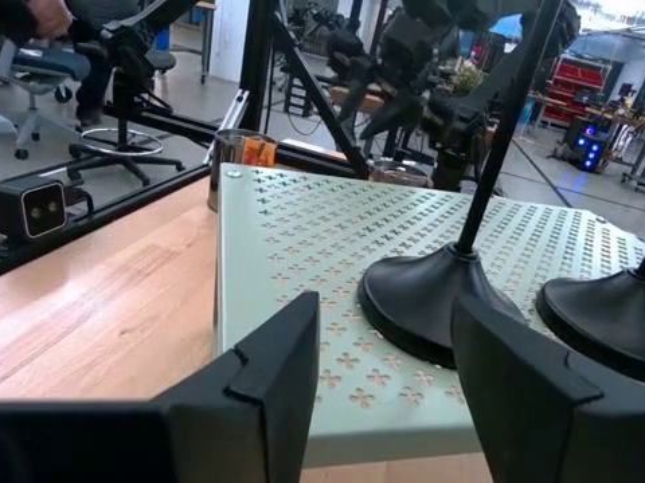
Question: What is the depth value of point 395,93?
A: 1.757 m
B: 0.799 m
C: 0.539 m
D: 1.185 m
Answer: C

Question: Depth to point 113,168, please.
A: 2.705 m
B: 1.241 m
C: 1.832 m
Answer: A

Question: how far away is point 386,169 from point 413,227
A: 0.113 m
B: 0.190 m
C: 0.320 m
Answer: C

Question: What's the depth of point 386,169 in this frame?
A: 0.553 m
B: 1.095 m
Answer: A

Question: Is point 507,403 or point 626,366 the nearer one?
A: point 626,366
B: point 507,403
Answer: B

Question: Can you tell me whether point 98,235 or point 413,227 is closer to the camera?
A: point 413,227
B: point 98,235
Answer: A

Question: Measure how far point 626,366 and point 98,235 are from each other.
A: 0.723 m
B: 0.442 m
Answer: B

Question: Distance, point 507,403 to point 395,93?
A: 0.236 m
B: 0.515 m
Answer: B

